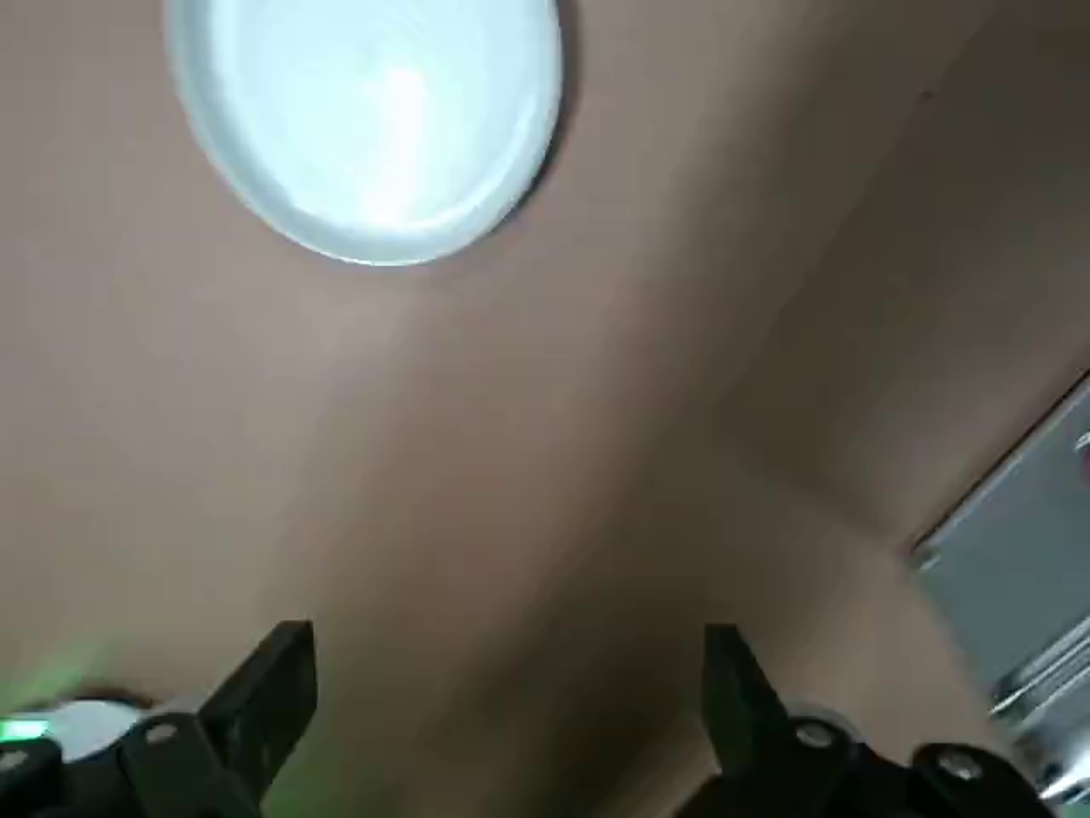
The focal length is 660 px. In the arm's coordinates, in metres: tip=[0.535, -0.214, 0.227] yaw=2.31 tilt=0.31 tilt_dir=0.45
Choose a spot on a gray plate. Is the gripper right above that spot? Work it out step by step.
Gray plate: at (368, 121)
Going straight down, the gripper lands at: (577, 337)
Gap right in the picture ≈ -0.105 m
Gap up in the picture ≈ 0.111 m
Picture right, in the arm's axes = (cos(yaw), sin(yaw)) = (cos(2.31), sin(2.31)) = (-0.674, 0.739)
Picture up, in the arm's axes = (-sin(yaw), cos(yaw)) = (-0.739, -0.674)
Move = gap right × picture right + gap up × picture up = -0.105 × (-0.674, 0.739) + 0.111 × (-0.739, -0.674) = (-0.011, -0.152) m
Goal = tip + move = (0.535, -0.214) + (-0.011, -0.152) = (0.524, -0.366) m
Distance to move = √((-0.011)² + (-0.152)²) = 0.152 m
Lined up (within 0.02 m)? 0.152 ≥ 0.02, so no
